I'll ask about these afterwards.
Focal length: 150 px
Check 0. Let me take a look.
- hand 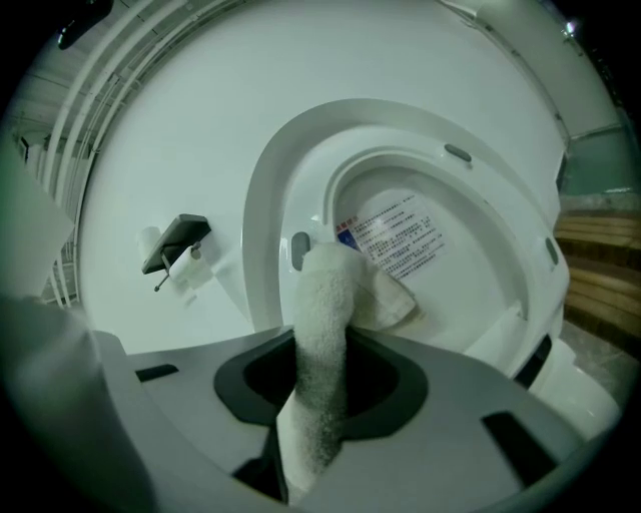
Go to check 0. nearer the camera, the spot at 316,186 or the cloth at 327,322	The cloth at 327,322
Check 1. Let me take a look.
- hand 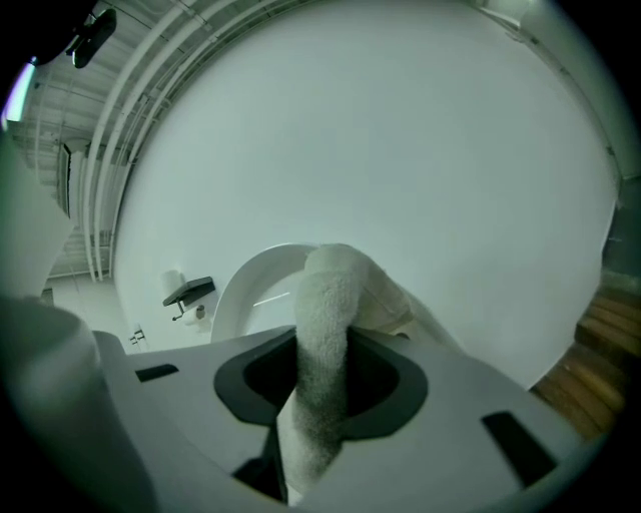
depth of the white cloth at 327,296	9 centimetres
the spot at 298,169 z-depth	34 centimetres
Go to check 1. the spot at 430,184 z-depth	27 centimetres
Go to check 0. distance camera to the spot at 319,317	9 centimetres
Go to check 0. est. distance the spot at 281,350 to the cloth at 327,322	3 centimetres
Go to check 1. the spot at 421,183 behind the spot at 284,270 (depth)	6 centimetres
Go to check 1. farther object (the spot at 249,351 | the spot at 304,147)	The spot at 304,147
